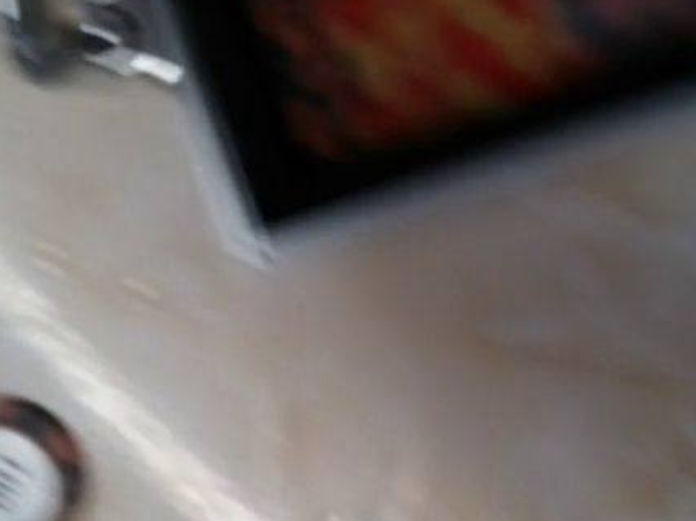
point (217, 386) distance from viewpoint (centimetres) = 18.1
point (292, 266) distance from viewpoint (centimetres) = 17.8
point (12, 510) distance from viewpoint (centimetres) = 18.7
